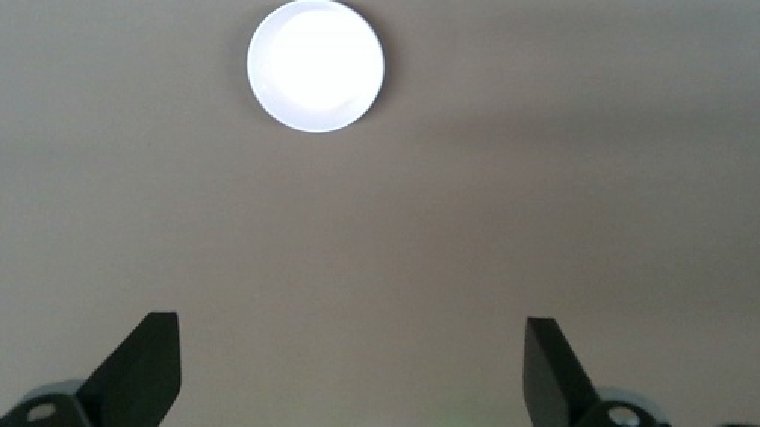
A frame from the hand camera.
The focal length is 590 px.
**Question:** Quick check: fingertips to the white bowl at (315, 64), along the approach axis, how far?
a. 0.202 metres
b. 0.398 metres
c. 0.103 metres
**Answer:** b. 0.398 metres

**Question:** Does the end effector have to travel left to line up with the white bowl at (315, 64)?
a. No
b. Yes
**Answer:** b. Yes

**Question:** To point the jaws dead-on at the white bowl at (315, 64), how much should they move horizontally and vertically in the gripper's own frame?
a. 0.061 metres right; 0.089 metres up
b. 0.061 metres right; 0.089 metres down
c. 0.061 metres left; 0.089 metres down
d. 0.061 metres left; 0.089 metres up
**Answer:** d. 0.061 metres left; 0.089 metres up

